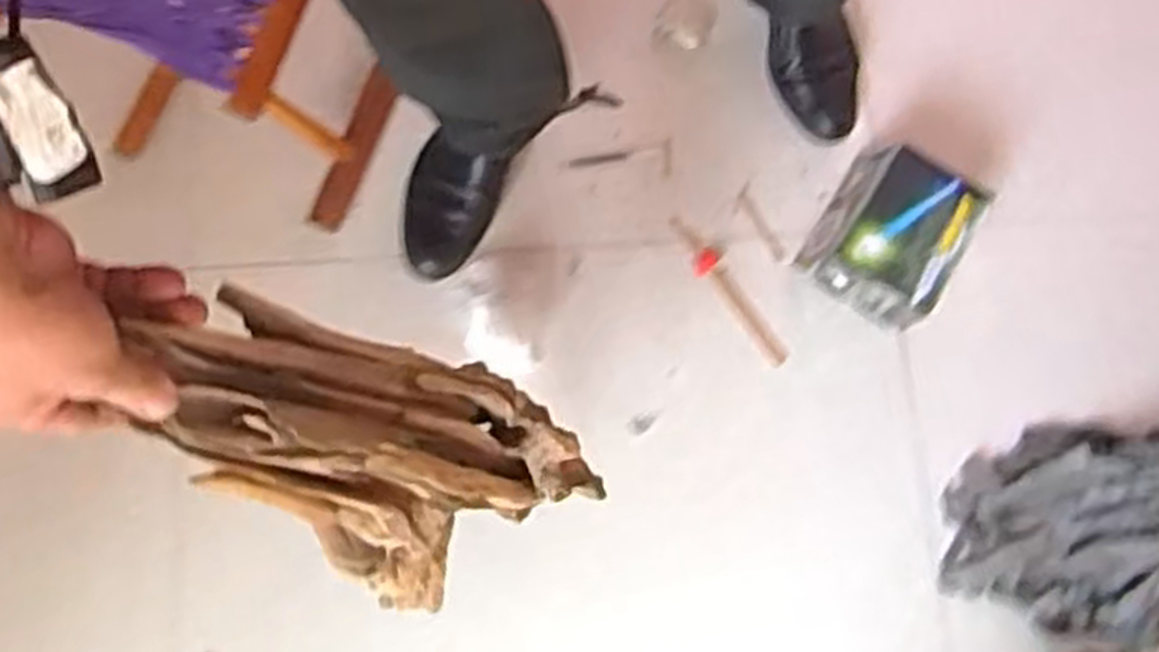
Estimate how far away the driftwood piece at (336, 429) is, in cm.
74.1
